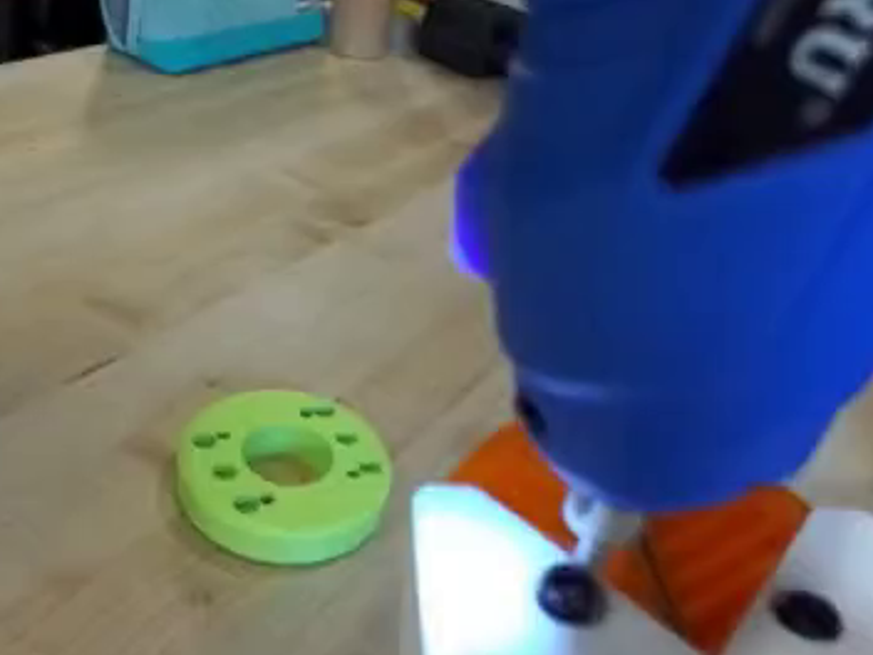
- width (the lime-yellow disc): 3.3 in
